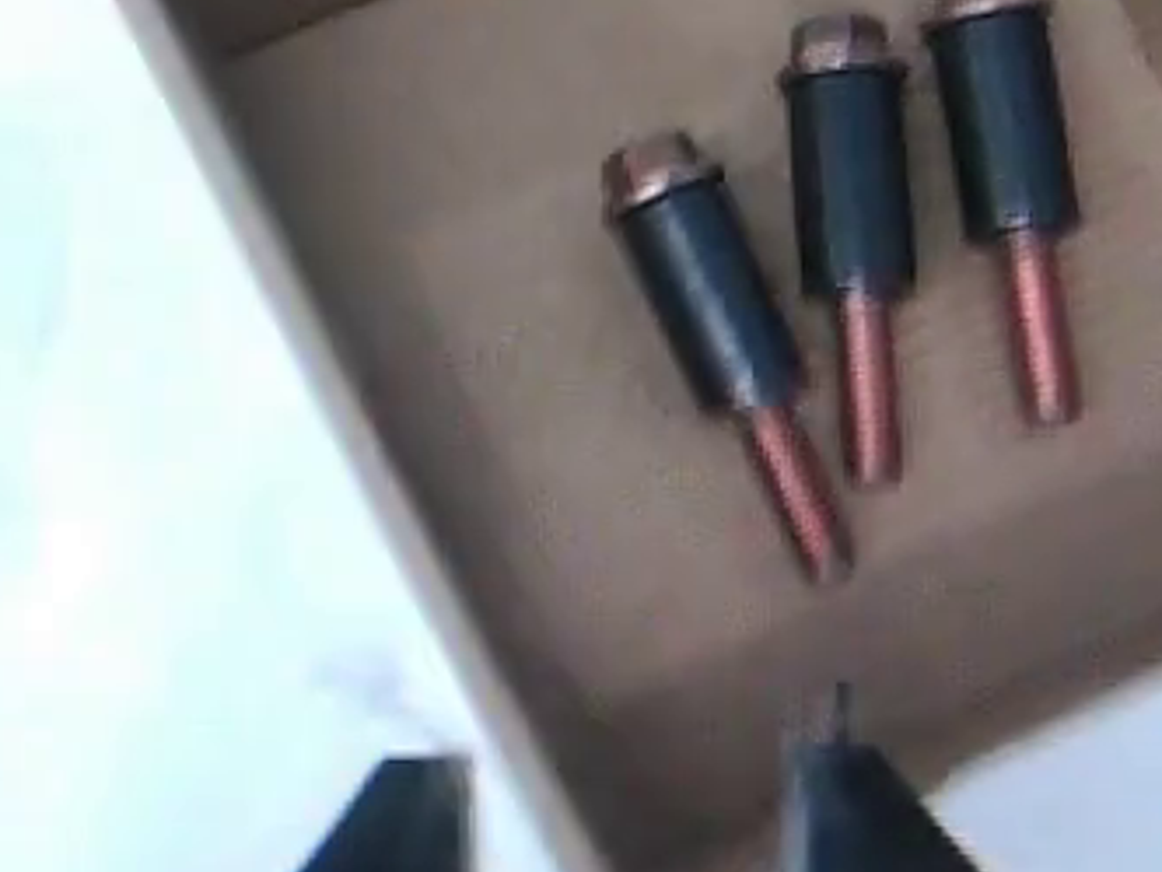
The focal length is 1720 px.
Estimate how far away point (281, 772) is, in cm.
27.1
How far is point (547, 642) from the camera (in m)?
0.280
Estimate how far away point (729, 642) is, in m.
0.282
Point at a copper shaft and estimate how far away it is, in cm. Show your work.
Location: (778, 446)
Edges: (765, 406), (834, 578)
Span in pixels = √((834 − 765)² + (578 − 406)²) = 185 px
True span ≈ 3.0 cm
Distance from the camera = focal length × true span / span in pixels = 1720 × 3.0 / 185 = 27.9 cm
